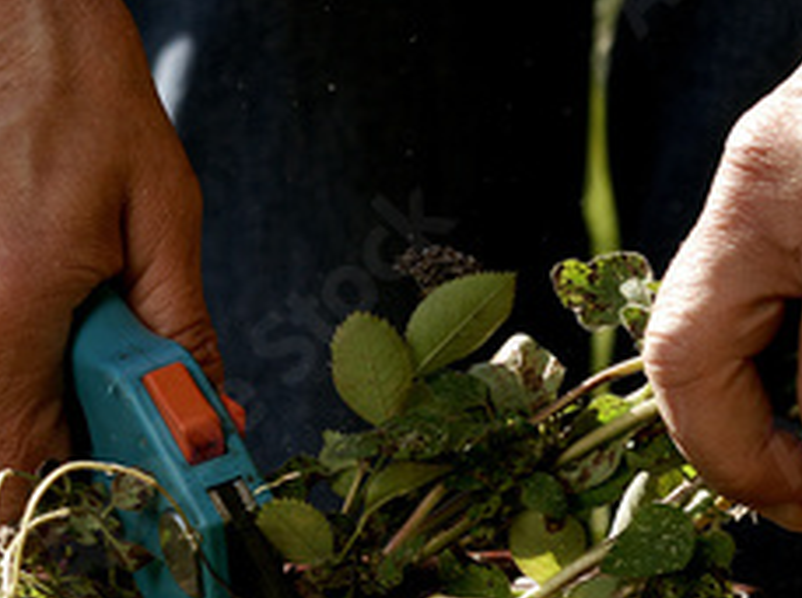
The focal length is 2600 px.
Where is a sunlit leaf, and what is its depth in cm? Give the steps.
Location: (372, 368)
Opposite edges: (355, 316), (386, 417)
Size in the image = √((386 - 355)² + (417 - 316)²) = 106 px
True size ≈ 2.4 cm
Distance = focal length · true size / size in the image = 2600 · 2.4 / 106 = 58.9 cm
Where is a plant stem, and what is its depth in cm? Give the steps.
Location: (614, 428)
Opposite edges: (558, 463), (656, 400)
Size in the image = √((656 - 558)² + (463 - 400)²) = 117 px
True size ≈ 2.6 cm
Distance = focal length · true size / size in the image = 2600 · 2.6 / 117 = 57.8 cm
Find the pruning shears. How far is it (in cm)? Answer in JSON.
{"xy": [187, 477], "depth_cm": 56.3}
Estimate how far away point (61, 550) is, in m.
0.592
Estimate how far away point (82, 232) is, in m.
0.605
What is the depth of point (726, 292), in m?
0.544
